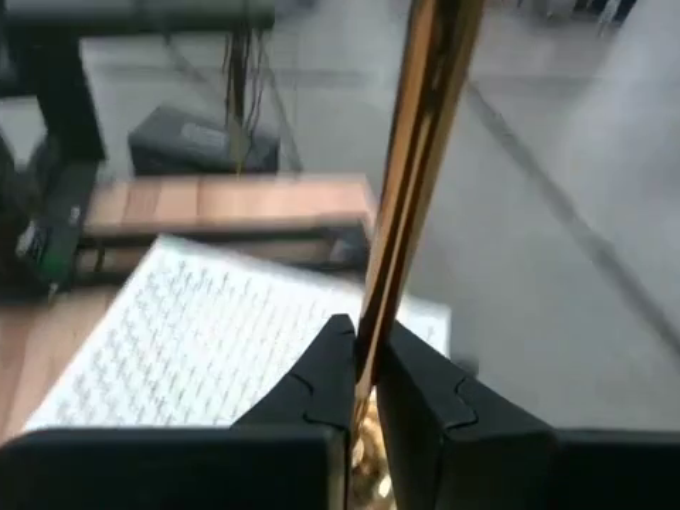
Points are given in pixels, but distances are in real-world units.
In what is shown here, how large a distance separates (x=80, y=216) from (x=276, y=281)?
0.30 m

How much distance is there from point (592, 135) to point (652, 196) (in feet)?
1.88

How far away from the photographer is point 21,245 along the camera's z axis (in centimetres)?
42.0

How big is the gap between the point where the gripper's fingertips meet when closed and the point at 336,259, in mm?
410

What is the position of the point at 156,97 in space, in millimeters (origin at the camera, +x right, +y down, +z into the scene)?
(-995, -856, 2437)

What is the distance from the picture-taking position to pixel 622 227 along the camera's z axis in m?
2.19

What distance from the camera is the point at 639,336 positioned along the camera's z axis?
5.682 feet

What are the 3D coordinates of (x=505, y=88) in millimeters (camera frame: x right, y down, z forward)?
(1097, -1110, 3099)

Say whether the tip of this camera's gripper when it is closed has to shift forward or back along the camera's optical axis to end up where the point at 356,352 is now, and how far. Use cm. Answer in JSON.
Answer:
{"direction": "back", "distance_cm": 1.9}

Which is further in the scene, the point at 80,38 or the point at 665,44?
the point at 665,44

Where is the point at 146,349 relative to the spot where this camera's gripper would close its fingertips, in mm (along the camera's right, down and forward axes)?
(-123, 38, 162)

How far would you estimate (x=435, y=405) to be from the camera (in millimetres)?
64

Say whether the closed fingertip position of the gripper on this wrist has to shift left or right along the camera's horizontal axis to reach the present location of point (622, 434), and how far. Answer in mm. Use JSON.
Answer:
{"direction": "right", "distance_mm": 16}

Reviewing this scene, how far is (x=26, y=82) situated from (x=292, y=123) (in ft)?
6.15

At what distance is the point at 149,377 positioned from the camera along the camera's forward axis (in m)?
0.26

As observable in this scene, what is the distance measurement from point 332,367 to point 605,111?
3.57m

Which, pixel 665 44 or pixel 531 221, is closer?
pixel 531 221

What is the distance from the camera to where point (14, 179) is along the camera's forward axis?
0.39m

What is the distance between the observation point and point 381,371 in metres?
0.09

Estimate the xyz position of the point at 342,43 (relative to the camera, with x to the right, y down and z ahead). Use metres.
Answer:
(0.012, -1.494, 3.237)

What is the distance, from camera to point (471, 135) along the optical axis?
2.61 meters

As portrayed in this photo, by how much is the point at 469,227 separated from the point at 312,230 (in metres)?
1.62

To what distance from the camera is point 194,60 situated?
279.2cm

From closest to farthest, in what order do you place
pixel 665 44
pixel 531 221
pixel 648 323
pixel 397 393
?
1. pixel 397 393
2. pixel 648 323
3. pixel 531 221
4. pixel 665 44

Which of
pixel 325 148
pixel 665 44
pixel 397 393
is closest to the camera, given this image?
pixel 397 393

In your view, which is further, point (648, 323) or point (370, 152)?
point (370, 152)

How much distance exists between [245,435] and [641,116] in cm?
372.5
